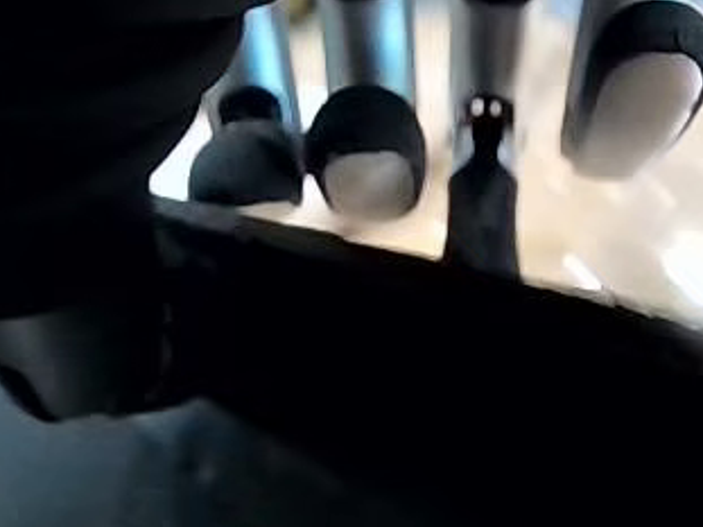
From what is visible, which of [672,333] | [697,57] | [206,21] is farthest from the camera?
[697,57]

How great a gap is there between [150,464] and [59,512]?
0.023 metres

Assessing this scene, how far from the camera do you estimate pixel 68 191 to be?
7.5 cm

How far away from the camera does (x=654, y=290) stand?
0.093 metres

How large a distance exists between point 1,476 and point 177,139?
0.123 metres

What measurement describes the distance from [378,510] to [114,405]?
4.8 centimetres

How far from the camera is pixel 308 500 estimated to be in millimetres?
111

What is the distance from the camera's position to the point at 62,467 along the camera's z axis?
166 mm

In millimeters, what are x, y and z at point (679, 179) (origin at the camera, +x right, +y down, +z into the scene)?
(47, -12, 94)

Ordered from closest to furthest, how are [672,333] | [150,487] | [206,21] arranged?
[672,333] → [206,21] → [150,487]

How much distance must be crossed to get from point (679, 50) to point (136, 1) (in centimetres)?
8.2

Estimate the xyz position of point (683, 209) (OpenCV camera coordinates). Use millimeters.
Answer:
(47, -8, 94)

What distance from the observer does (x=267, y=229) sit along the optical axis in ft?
0.294

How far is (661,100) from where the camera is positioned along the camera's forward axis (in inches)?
4.22

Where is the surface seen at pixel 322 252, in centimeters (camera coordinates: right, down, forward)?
(-0.3, -0.1, 7.7)

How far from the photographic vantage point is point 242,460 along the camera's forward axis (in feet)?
0.429

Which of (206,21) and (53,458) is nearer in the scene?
(206,21)

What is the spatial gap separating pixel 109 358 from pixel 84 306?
22 mm

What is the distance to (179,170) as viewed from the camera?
128 mm

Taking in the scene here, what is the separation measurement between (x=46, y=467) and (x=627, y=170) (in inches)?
5.73

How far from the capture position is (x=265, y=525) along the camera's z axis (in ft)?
0.393

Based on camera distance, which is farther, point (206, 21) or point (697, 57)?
point (697, 57)
